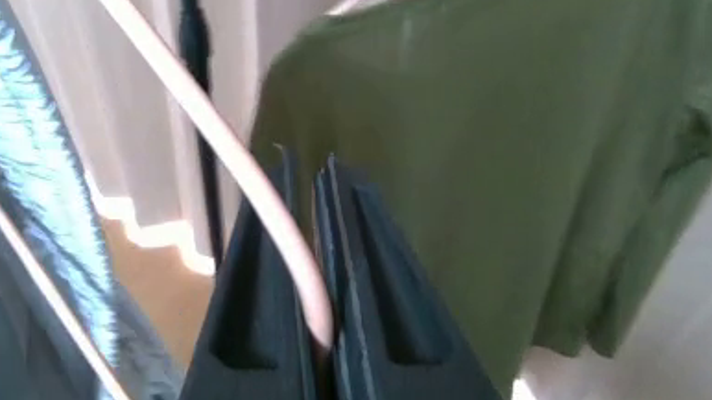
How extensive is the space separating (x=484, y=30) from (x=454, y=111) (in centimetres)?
5.7

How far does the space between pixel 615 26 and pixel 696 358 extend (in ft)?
2.15

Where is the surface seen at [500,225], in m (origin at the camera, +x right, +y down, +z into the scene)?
(0.117, 0.021, 0.519)

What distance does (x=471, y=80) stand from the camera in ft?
1.35

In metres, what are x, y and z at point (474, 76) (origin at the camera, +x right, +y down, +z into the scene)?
(0.076, -0.081, 0.409)

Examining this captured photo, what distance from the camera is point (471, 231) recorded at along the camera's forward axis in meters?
0.51

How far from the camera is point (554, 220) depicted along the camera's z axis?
0.53 meters

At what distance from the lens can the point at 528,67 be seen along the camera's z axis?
41.8 centimetres

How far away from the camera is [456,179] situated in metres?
0.47

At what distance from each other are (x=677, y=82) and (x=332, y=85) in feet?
0.83

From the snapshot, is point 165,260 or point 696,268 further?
point 165,260

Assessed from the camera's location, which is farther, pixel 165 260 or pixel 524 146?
pixel 165 260

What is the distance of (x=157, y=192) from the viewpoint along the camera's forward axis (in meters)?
1.15

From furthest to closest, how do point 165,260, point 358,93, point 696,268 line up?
point 165,260 > point 696,268 > point 358,93

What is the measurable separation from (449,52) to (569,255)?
11.14 inches

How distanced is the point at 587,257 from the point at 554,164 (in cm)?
14.2

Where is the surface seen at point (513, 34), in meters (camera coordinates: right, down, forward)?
(0.097, -0.105, 0.398)

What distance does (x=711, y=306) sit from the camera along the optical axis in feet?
2.71

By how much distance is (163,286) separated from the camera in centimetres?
119.7

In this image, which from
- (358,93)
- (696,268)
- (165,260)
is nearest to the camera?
(358,93)

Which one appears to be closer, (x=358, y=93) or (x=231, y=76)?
(x=358, y=93)

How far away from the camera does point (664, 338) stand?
35.16 inches

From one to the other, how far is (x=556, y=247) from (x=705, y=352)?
0.47 metres
